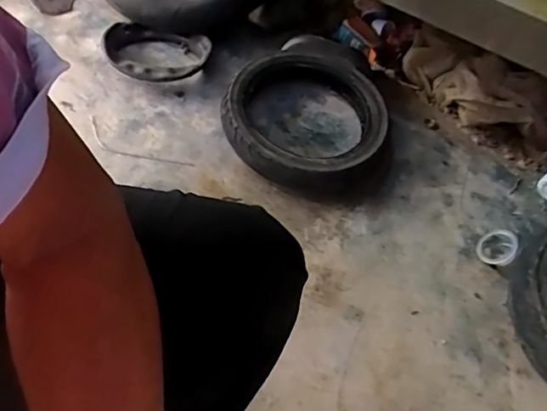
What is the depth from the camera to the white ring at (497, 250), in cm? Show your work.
Opposite edges: (475, 247), (518, 247)
Physical size across the line of sight ≈ 8.4 cm
Size in pixels = 518 - 475 = 43 px
Focal length ≈ 510 px
Distance = focal length × physical size / size in pixels = 510 × 8.4 / 43 = 99.6 cm
